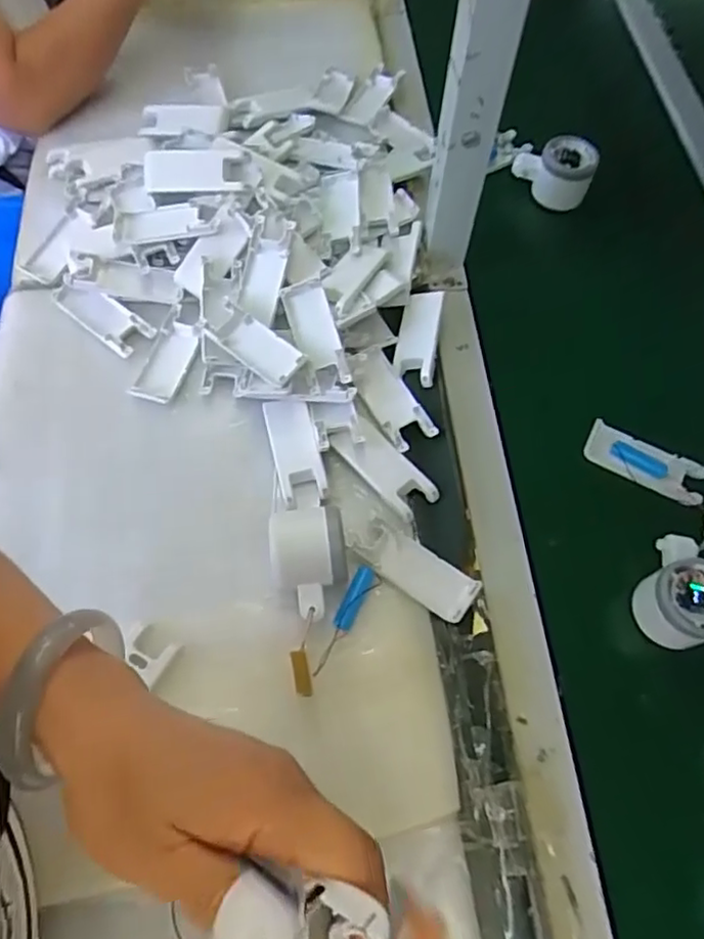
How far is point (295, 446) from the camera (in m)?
0.526
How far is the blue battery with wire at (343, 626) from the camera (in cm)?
46.7
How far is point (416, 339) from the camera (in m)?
0.584
